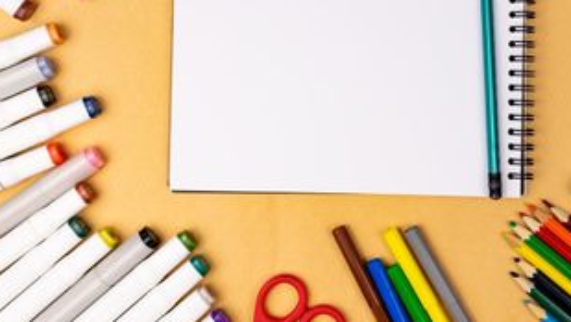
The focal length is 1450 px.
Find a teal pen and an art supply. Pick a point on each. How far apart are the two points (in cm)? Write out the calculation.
Teal pen: at (490, 78), depth ≈ 84.1 cm
Art supply: at (377, 100), depth ≈ 85.1 cm
Difference in the image plane ≈ 6.6 cm
Depth difference = 85.1 - 84.1 = 1.0 cm
Total distance = √(difference in the image plane² + depth difference²) = √(6.6² + 1.0²) = 6.7 cm
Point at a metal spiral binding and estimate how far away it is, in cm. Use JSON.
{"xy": [522, 69], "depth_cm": 85.1}
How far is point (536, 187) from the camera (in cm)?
84.9
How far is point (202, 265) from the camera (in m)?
0.83
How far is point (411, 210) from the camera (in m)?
0.85
